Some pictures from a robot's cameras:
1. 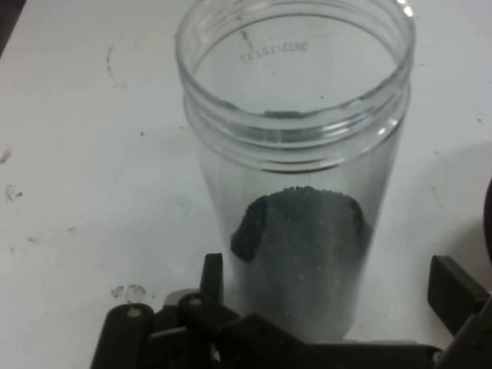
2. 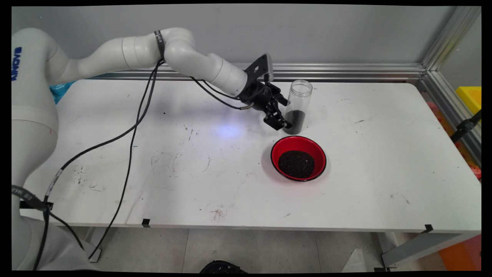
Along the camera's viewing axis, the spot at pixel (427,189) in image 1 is 29.3cm out.
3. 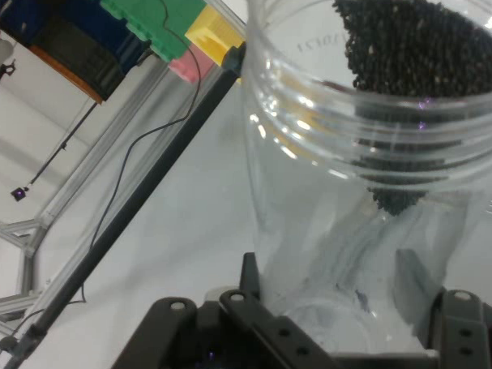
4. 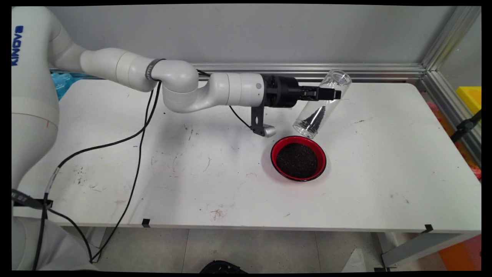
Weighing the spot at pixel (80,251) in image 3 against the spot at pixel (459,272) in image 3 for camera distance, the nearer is the spot at pixel (459,272) in image 3.
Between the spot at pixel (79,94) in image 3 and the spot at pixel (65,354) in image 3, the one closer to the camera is the spot at pixel (65,354) in image 3.
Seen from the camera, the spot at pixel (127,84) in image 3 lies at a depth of 326.7cm.
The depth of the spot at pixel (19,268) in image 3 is 272.0cm.
